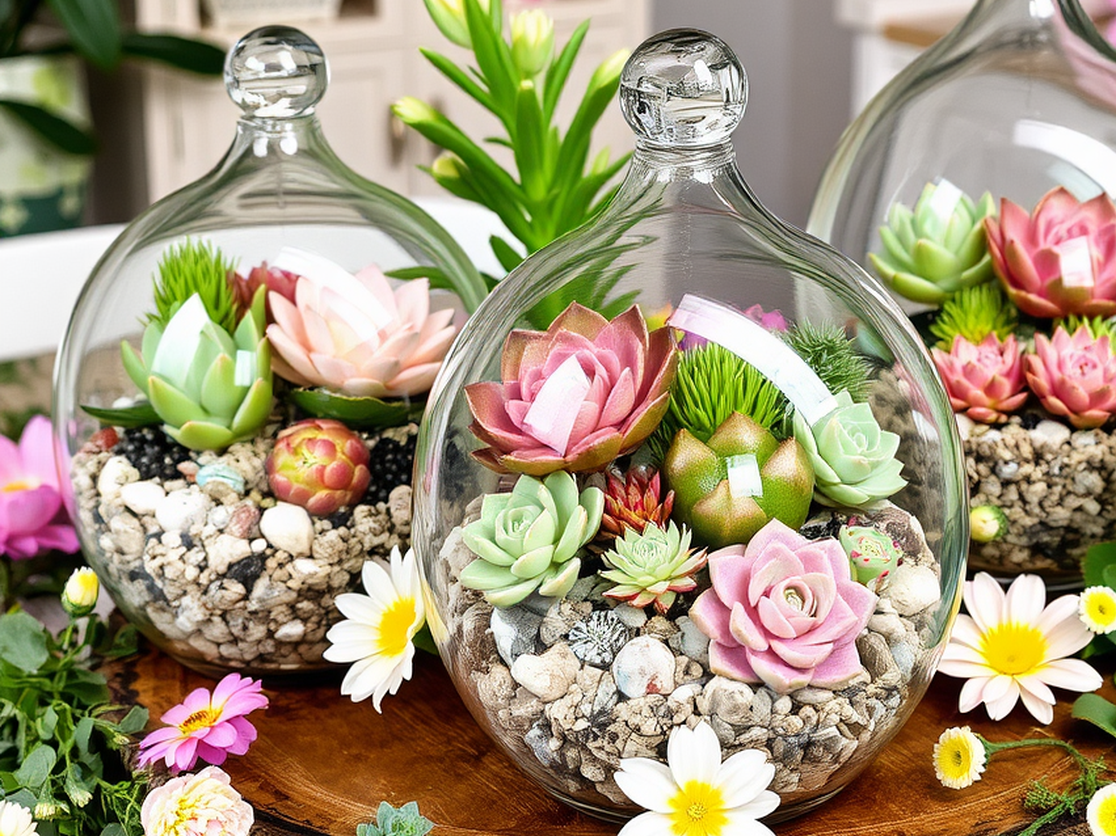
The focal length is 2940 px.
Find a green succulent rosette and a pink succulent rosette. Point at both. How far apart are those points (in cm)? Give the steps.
Green succulent rosette: pixel (531, 539), depth ≈ 99.1 cm
Pink succulent rosette: pixel (573, 392), depth ≈ 98.9 cm
Gap in the image plane ≈ 5.1 cm
Depth gap = 99.1 - 98.9 = 0.2 cm
Total distance = √(gap in the image plane² + depth gap²) = √(5.1² + 0.2²) = 5.1 cm
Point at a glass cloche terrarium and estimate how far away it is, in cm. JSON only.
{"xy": [689, 476], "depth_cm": 98.8}
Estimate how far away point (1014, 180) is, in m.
1.226
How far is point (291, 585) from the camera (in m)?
1.136
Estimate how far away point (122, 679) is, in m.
1.181
